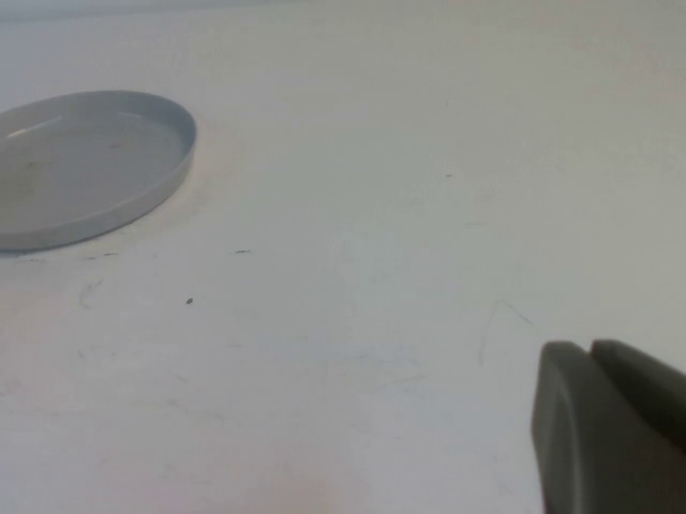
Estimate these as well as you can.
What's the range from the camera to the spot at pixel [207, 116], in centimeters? 52.4 centimeters from the camera.
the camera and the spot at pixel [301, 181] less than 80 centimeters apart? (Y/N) Y.
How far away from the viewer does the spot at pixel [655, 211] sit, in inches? Somewhere near 15.4 inches.
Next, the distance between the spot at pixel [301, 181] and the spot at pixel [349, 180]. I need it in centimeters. They're about 3.3 centimeters apart.
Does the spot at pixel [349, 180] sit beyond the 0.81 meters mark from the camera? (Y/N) N.
